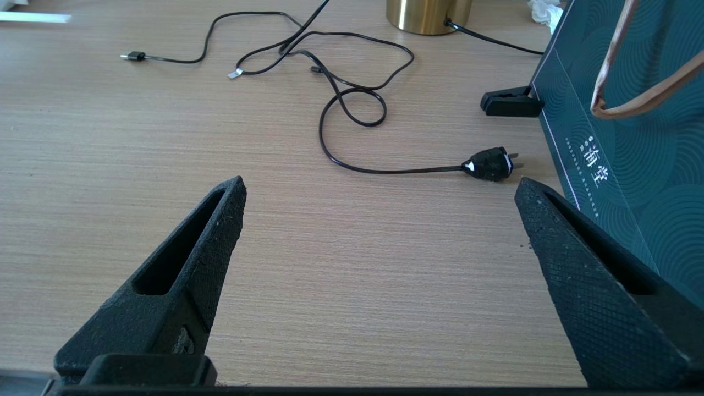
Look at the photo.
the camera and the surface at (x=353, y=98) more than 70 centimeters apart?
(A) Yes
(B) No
B
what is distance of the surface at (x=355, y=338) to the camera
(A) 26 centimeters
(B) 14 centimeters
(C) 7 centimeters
A
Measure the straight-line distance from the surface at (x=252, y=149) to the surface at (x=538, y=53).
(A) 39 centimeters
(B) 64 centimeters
A
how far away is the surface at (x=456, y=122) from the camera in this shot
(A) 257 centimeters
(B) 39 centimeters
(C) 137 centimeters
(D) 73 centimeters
B
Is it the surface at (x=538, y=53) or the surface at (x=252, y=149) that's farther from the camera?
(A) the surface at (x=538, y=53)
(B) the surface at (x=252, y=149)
A
